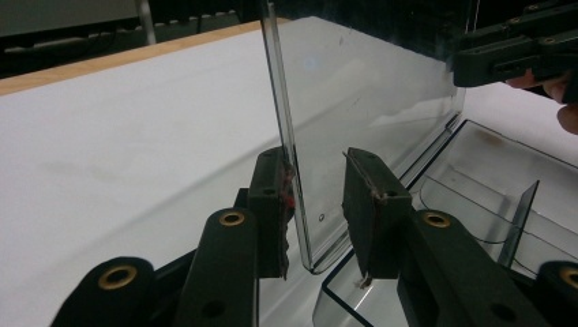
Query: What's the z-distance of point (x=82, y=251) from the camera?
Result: 6.4 in
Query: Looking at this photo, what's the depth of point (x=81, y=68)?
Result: 12.8 in
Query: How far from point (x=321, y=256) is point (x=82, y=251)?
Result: 5.4 in
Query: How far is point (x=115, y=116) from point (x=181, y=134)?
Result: 2.6 in
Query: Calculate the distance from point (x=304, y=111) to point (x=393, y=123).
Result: 3.1 in
